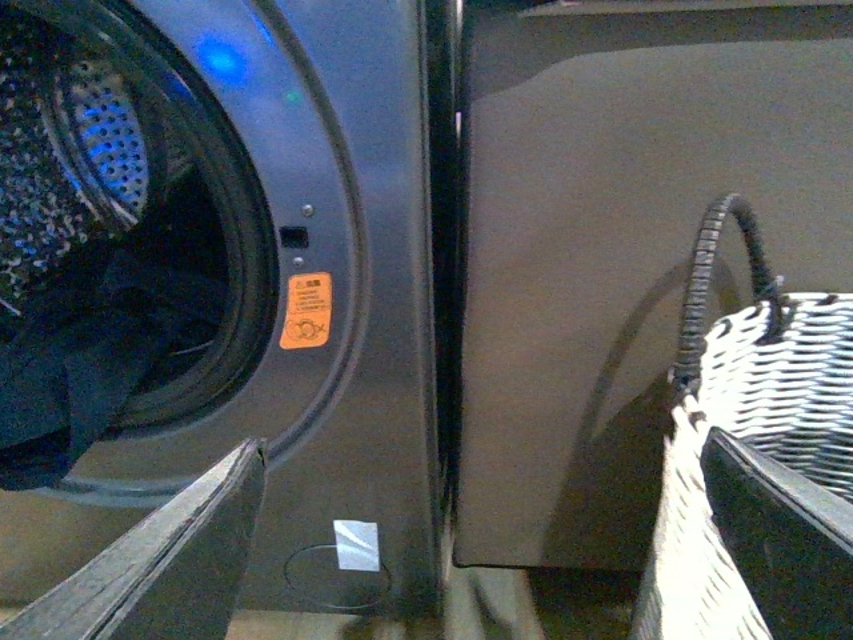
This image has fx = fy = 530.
(1) is the grey-and-white woven basket @ (773, 442) more right than the gripper fingers
Solution: Yes
(2) sideways offset the clothes @ (73, 380) vs gripper
Use centimeters. Answer in a sentence.
Solution: I'd say 27.6 cm left.
(3) Going 12 cm along the direction the fingers point: short of the clothes @ (73, 380) still?
Solution: Yes
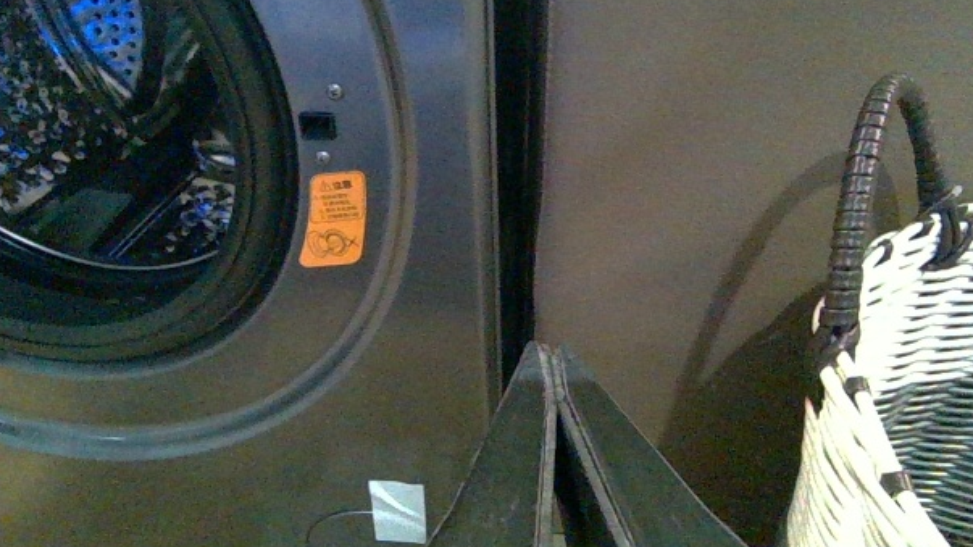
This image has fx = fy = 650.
(4) is the woven basket @ (914, 449) more right than the gripper fingers
Solution: Yes
(5) Going 38 cm along the direction the fingers point: short of the woven basket @ (914, 449) still?
Solution: No
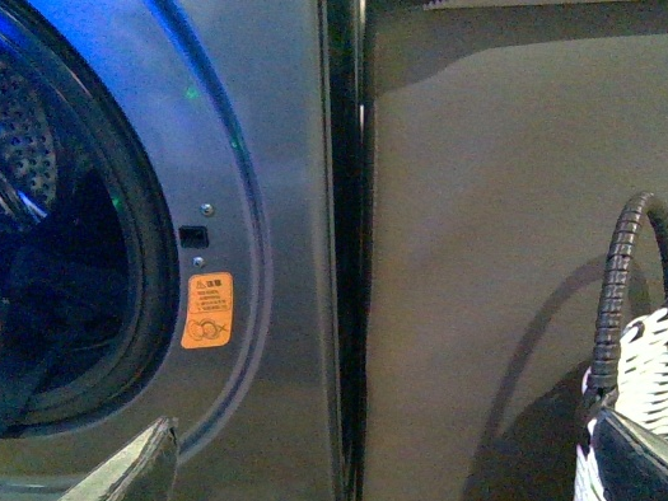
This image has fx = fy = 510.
(6) is the washing machine @ (286, 254) more right than the gripper fingers
Solution: No
(7) Going 30 cm along the direction the fingers point: short of the washing machine @ (286, 254) still?
Solution: No
